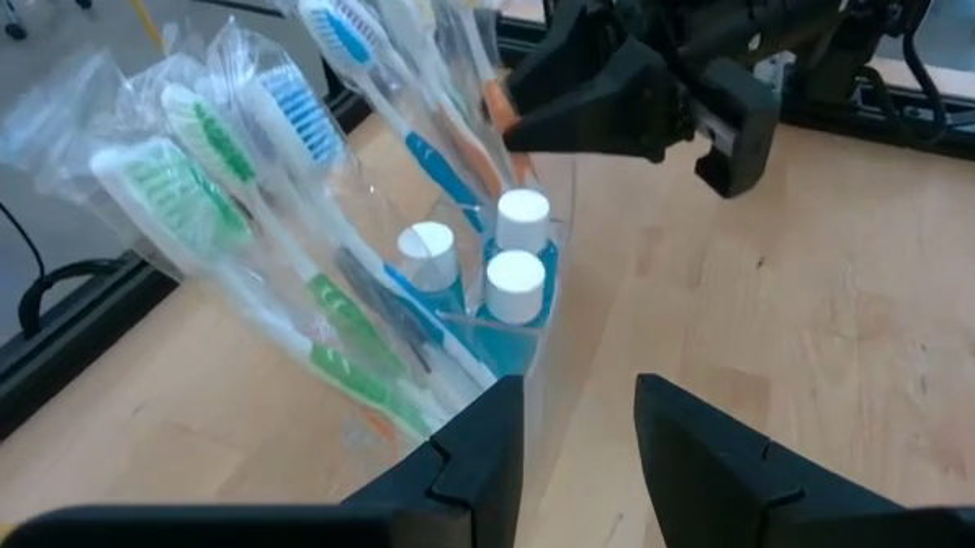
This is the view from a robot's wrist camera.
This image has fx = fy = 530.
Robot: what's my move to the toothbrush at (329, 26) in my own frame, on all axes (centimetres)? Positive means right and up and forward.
(-7.7, +8.1, +10.0)

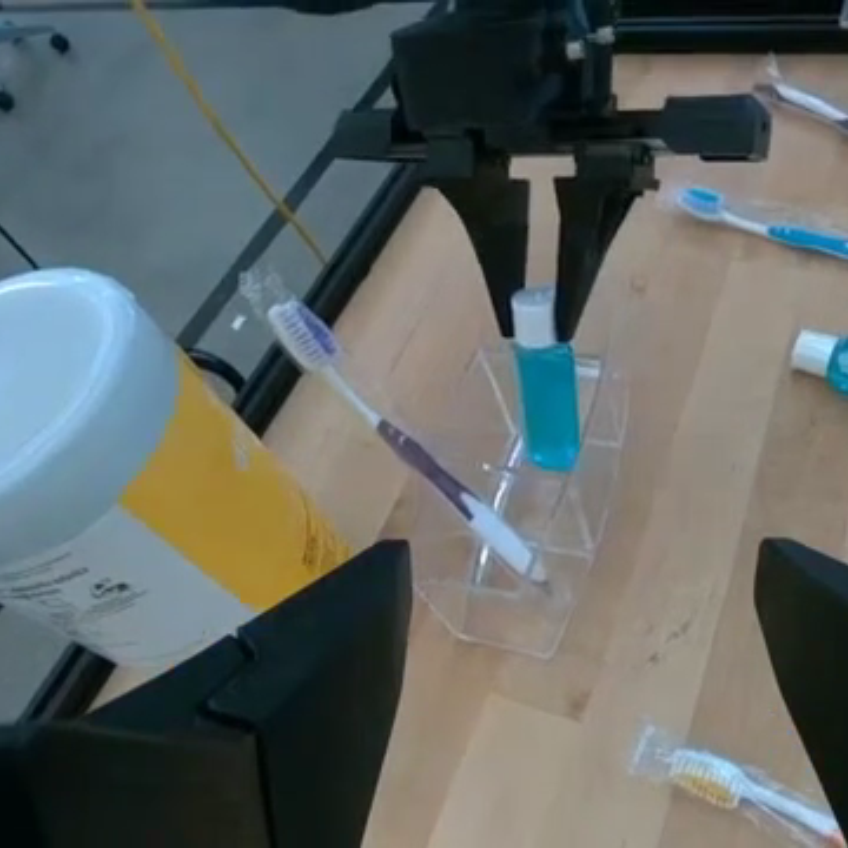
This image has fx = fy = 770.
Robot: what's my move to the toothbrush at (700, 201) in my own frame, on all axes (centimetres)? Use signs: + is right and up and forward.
(+11.4, +2.7, +42.8)

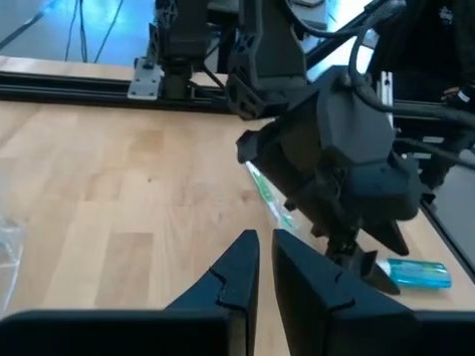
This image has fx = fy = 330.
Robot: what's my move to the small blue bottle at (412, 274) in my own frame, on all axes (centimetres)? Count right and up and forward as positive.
(+18.4, -15.6, +19.9)

